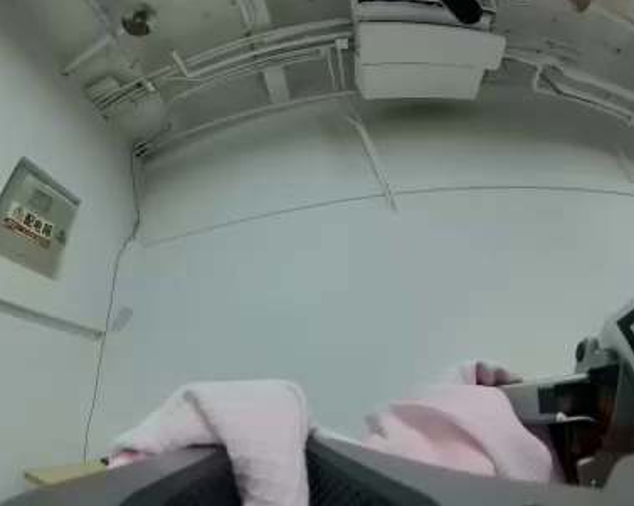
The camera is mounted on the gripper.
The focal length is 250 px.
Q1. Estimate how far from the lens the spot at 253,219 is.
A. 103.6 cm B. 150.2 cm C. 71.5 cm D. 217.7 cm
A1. B.

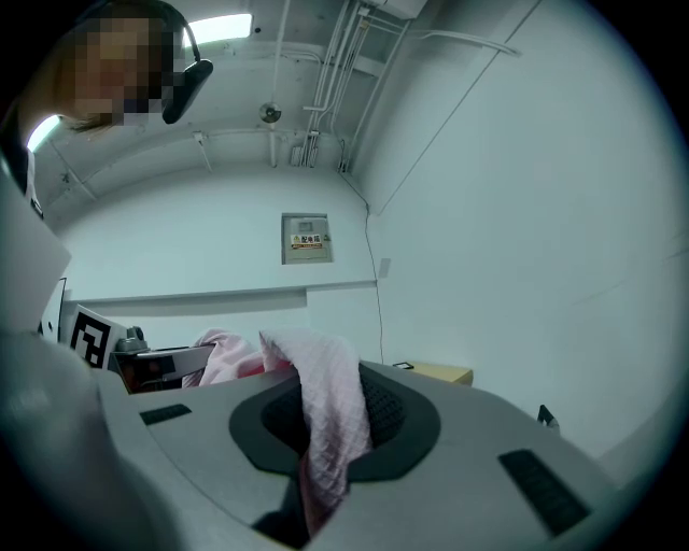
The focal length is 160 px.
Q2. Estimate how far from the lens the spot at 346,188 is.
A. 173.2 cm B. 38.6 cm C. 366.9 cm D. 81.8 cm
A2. A.

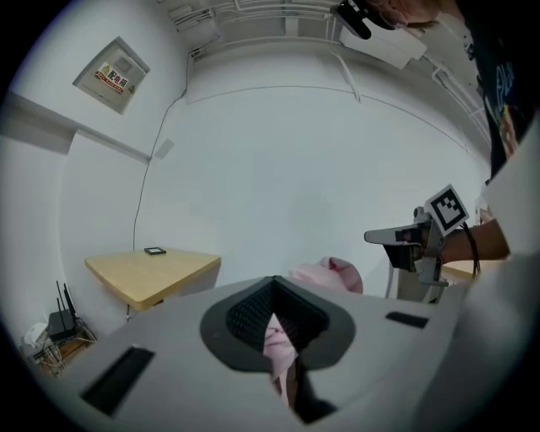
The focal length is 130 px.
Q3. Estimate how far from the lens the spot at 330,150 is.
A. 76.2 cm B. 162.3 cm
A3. A.

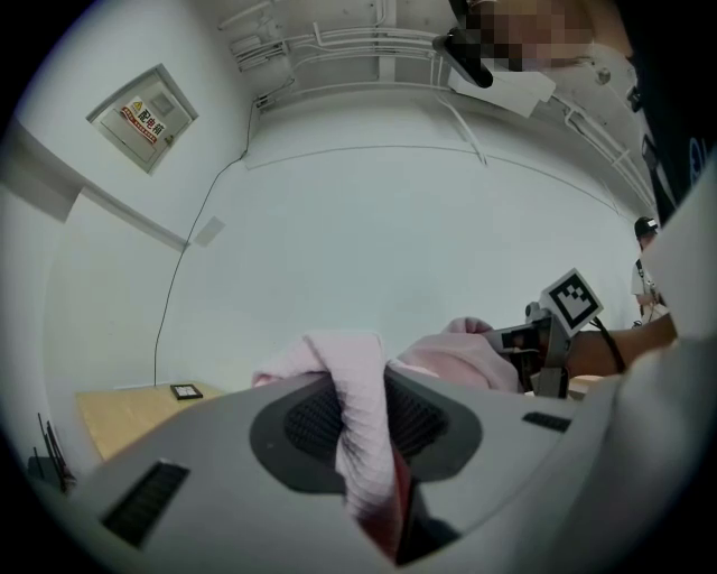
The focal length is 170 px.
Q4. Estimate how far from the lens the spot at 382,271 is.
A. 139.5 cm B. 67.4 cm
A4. B.

